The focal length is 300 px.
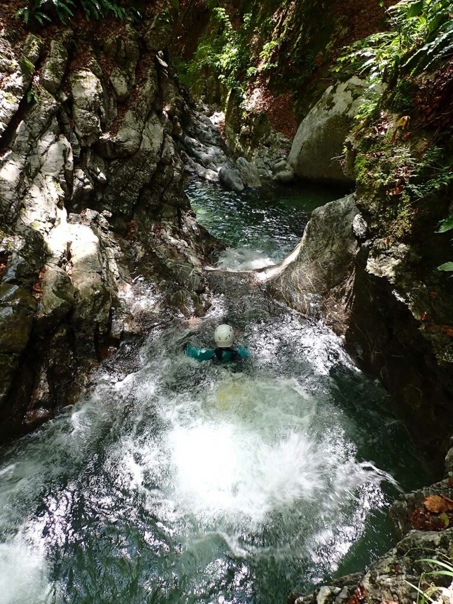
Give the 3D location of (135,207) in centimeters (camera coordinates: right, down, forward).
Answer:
(-259, -269, 849)

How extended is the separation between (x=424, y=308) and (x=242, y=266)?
6174mm

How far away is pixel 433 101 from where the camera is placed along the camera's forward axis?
4.45 metres

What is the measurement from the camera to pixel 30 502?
408 cm

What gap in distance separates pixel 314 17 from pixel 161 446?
1930cm

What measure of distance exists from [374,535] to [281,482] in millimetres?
1251

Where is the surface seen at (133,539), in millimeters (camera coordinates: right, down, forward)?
(-1187, 3014, 3789)

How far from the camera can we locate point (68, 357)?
18.3 feet

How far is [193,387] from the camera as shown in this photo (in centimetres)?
574

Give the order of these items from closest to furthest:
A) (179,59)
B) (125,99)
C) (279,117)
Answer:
1. (125,99)
2. (279,117)
3. (179,59)

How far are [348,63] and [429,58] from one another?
10.1 m

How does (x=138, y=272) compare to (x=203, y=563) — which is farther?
(x=138, y=272)

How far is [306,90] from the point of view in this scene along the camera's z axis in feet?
48.4

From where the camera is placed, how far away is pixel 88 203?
739cm

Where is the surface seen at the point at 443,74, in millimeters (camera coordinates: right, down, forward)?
(3118, -3262, 4281)

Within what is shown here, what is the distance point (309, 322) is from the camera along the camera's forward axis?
7.11 meters

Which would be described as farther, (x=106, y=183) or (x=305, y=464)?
(x=106, y=183)

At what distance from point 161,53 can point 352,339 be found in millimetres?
10468

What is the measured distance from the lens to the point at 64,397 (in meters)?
5.34

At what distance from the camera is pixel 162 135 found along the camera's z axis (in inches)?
347

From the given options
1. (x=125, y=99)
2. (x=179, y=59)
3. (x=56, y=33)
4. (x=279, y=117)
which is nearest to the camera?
(x=56, y=33)

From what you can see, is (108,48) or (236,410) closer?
(236,410)

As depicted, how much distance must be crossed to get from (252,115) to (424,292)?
1616 centimetres
